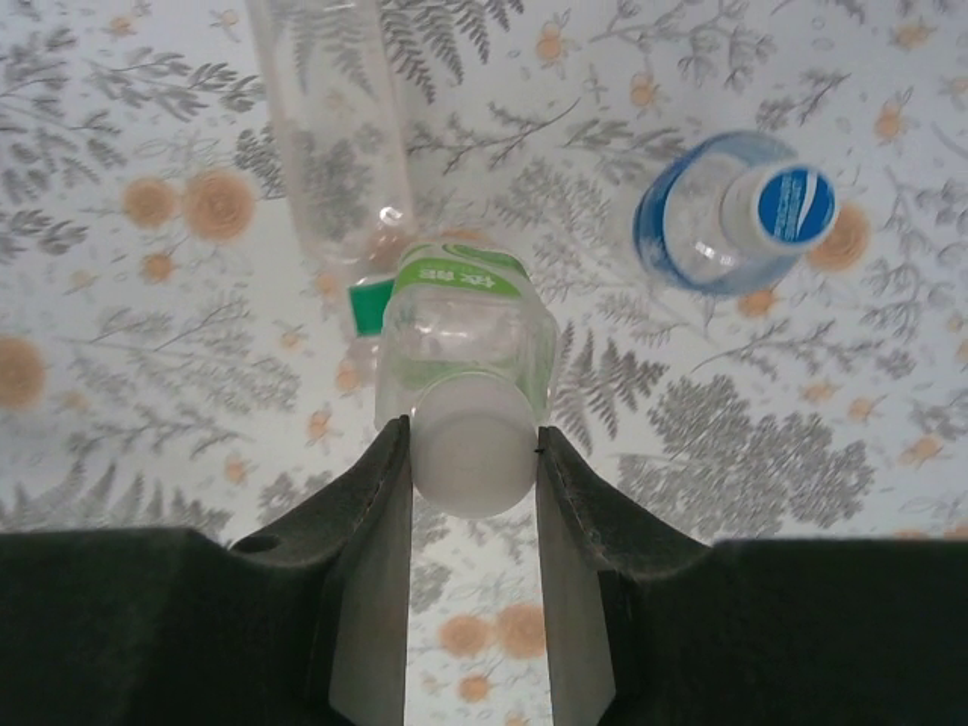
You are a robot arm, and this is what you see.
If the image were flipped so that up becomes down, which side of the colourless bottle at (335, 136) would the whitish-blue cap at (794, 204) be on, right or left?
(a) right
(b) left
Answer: a
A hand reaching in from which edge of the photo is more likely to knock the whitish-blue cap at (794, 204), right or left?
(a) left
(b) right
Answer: b
